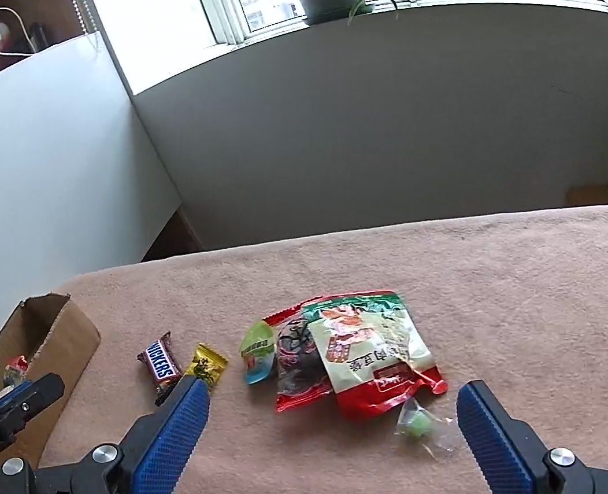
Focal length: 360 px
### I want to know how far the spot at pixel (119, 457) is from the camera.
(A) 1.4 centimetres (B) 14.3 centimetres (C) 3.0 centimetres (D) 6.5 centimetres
D

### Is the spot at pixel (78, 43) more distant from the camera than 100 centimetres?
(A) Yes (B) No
B

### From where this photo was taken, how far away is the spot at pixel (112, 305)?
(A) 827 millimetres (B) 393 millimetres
B

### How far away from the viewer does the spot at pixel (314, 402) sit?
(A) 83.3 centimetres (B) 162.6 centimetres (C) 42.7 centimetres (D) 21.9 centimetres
D

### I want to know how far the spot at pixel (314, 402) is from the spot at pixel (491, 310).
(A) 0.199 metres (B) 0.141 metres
B

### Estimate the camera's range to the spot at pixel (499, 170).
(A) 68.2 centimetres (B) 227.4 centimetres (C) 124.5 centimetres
A

